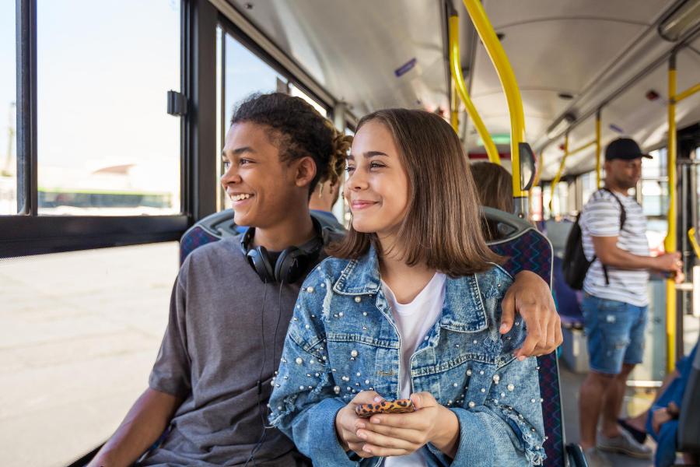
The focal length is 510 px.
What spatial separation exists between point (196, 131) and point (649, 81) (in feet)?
10.9

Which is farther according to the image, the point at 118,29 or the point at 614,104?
the point at 614,104

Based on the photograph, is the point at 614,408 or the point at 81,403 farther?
the point at 614,408

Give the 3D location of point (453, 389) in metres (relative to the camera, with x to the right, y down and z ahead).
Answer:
(0.23, 0.34, 1.12)

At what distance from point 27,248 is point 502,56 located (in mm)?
1568

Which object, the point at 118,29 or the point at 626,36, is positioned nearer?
the point at 118,29

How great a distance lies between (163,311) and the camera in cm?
251

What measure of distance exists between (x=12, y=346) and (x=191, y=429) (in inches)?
29.4

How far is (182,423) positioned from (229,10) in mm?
2065

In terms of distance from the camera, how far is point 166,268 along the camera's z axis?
7.67 feet

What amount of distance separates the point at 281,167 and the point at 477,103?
3993mm

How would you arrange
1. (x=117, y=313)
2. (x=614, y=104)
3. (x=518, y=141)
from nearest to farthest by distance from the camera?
1. (x=518, y=141)
2. (x=117, y=313)
3. (x=614, y=104)

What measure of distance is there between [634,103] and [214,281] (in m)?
4.21

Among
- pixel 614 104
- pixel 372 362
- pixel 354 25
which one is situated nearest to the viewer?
pixel 372 362

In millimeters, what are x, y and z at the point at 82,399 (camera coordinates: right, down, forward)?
(-1073, 665, 2043)

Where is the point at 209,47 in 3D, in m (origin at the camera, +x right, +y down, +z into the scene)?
(-0.67, -0.89, 2.44)

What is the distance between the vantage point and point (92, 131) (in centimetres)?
185

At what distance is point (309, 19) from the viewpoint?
276 cm

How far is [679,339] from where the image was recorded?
167 inches

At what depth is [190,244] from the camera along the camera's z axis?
1.72 m

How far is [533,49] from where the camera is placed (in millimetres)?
3447

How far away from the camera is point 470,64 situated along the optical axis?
4023 mm

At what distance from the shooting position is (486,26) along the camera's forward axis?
1.65 metres
